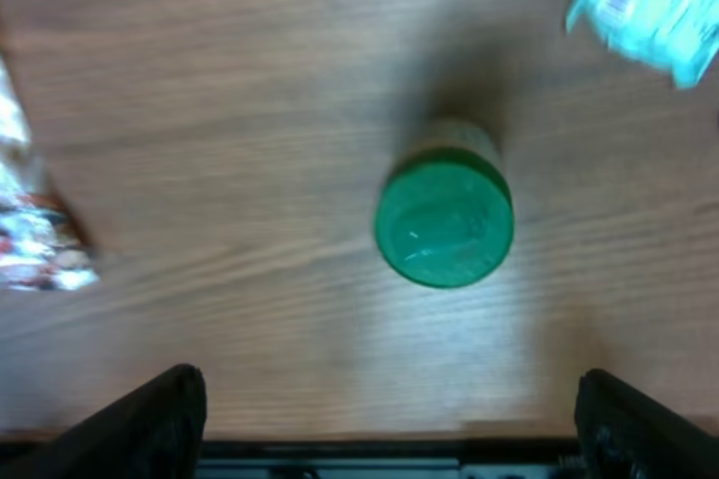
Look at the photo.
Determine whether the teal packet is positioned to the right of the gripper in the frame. Yes.
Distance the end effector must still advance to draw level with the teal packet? 0.168 metres.
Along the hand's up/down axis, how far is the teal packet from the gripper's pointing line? 0.072 metres up.
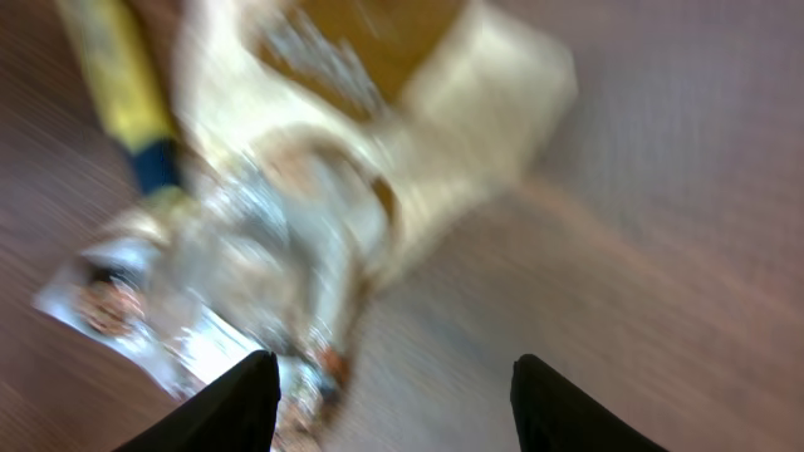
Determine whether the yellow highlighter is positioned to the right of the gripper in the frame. No.
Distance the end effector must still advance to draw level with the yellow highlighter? 0.143 metres.
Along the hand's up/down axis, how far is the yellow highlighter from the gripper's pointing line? 0.080 metres up.
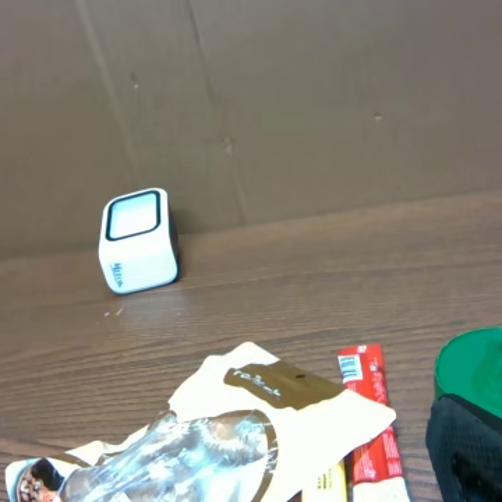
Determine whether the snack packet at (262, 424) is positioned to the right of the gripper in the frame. Yes.
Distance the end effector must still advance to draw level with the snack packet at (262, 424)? 0.142 metres.
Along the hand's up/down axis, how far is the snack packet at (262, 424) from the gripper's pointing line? 0.149 metres down.
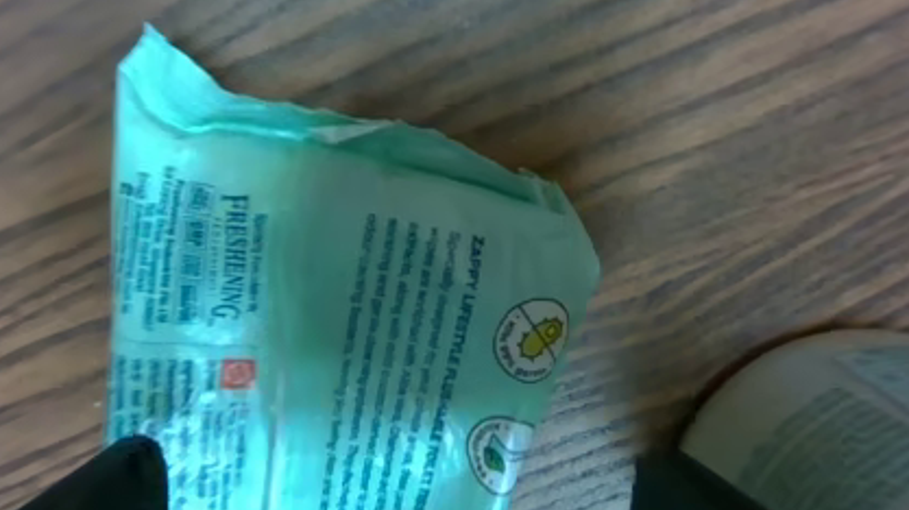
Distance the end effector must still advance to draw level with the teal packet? 0.016 metres.
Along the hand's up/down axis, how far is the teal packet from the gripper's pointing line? 0.022 metres up.
